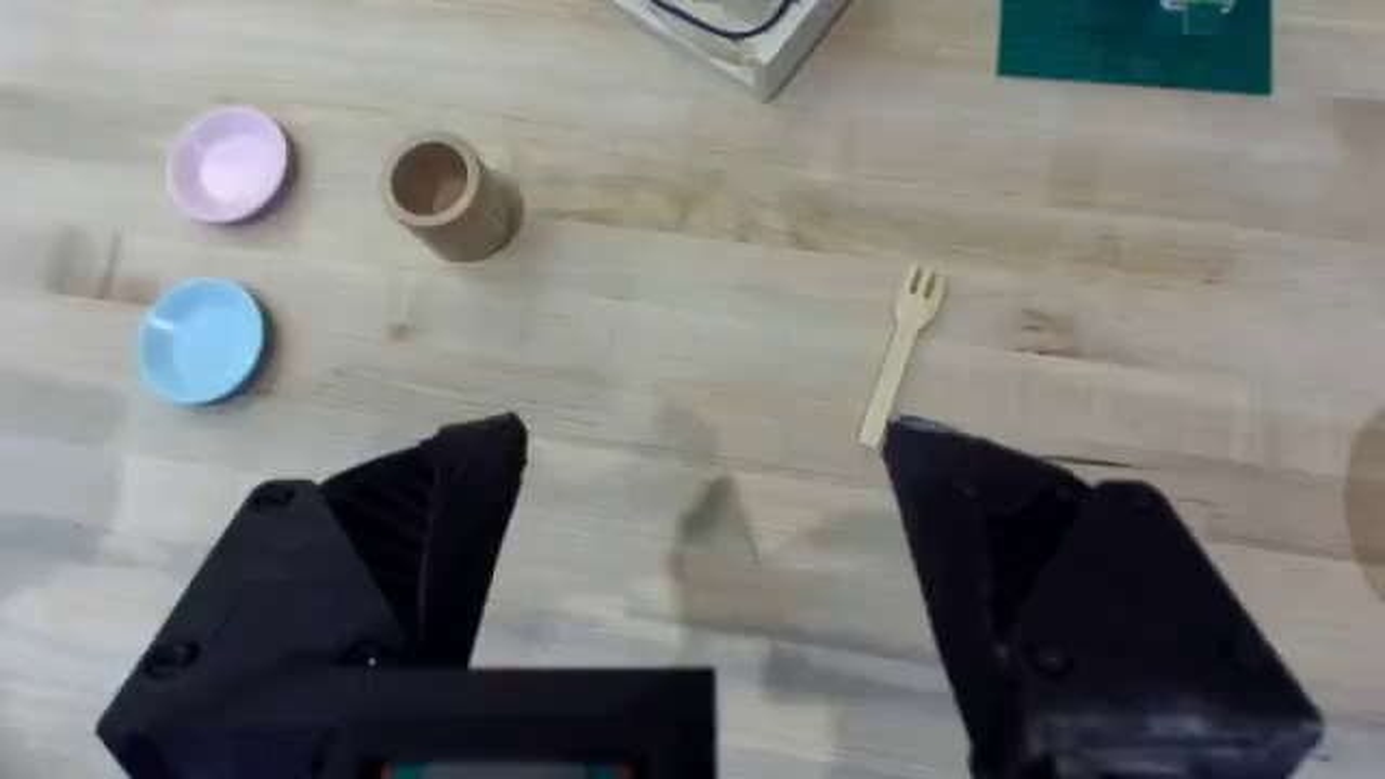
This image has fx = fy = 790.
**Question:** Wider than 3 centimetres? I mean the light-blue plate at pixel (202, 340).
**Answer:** Yes

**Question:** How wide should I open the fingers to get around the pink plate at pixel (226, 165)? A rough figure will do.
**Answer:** 8 centimetres

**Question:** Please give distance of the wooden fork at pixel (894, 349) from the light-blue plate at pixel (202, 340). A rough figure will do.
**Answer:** 42 centimetres

